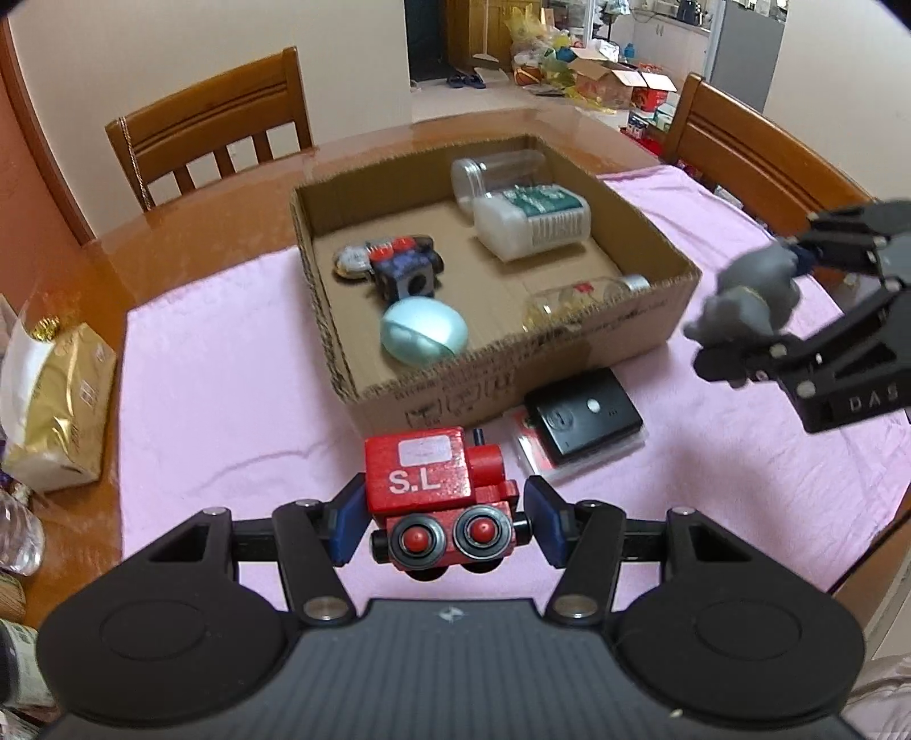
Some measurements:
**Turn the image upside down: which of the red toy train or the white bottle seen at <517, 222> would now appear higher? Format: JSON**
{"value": "the red toy train"}

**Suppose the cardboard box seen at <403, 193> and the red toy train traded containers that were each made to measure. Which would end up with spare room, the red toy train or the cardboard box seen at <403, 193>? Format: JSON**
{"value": "the red toy train"}

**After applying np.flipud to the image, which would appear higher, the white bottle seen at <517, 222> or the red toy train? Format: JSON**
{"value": "the red toy train"}

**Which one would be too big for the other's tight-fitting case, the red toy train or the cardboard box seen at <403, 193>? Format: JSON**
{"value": "the cardboard box"}

